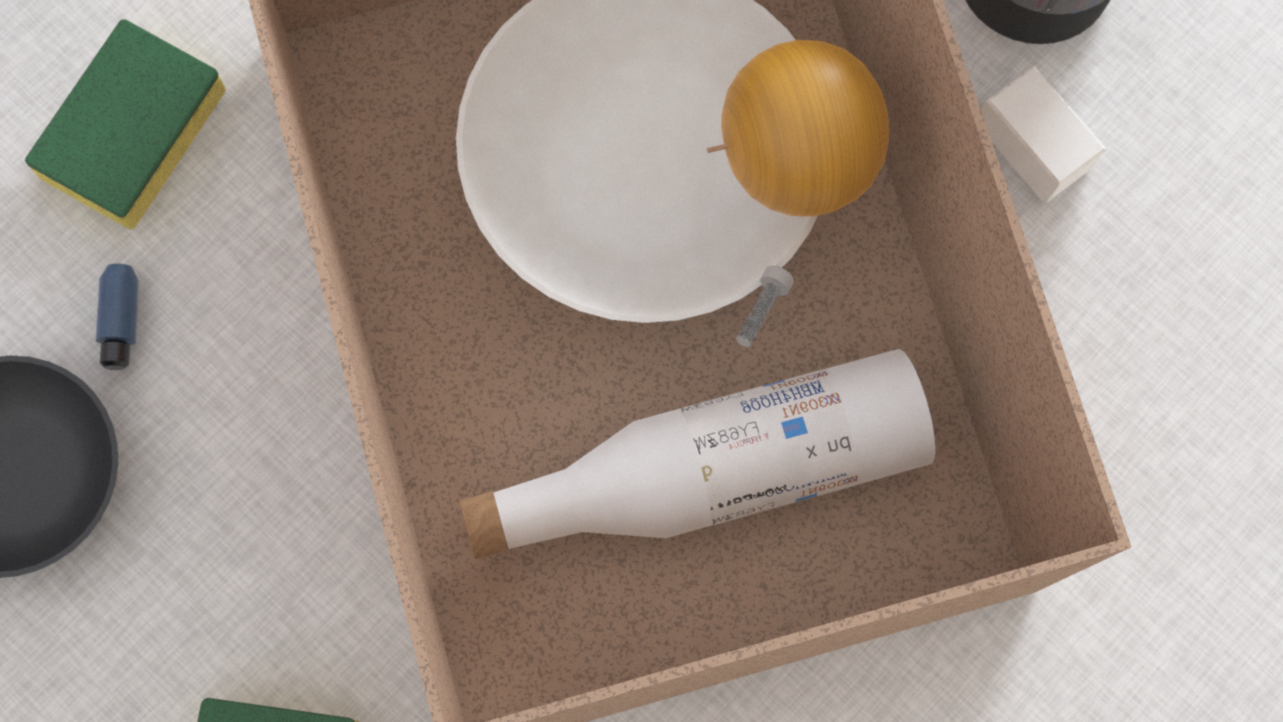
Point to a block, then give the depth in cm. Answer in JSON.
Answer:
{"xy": [1040, 135], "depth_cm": 97.1}

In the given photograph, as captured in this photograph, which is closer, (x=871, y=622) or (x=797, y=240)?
(x=871, y=622)

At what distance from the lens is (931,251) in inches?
37.56

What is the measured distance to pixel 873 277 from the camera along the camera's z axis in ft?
3.220

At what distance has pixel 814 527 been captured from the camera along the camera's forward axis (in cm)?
94.9

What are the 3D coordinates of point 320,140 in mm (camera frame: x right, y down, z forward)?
(-171, -117, 989)

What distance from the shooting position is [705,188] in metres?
0.986

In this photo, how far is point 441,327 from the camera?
38.09 inches

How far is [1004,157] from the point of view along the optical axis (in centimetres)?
100.1

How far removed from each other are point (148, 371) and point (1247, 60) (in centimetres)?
61.4

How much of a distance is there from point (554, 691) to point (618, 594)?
58 mm

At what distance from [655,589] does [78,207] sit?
1.193ft

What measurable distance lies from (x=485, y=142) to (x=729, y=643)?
0.283 metres

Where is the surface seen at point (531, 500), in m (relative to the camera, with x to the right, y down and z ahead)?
(-0.054, 0.068, 0.903)

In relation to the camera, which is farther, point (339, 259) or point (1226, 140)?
point (1226, 140)

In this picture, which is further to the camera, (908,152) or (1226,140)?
(1226,140)

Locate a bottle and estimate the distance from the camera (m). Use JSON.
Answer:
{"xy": [723, 459], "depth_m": 0.895}

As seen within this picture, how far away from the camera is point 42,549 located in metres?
0.923

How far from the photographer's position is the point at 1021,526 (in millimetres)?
926
